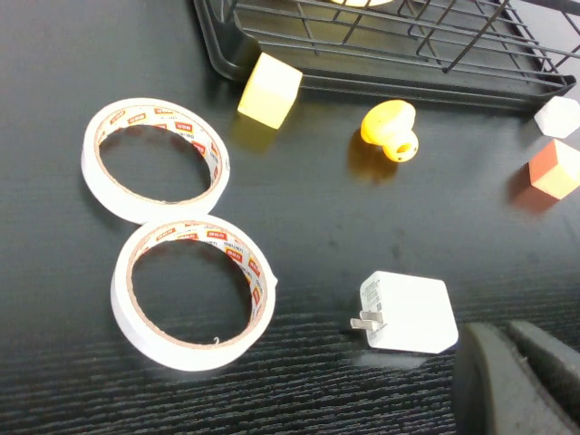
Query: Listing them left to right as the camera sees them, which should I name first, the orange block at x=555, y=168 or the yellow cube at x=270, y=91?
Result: The yellow cube.
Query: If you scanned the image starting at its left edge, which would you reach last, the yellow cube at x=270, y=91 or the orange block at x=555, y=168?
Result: The orange block.
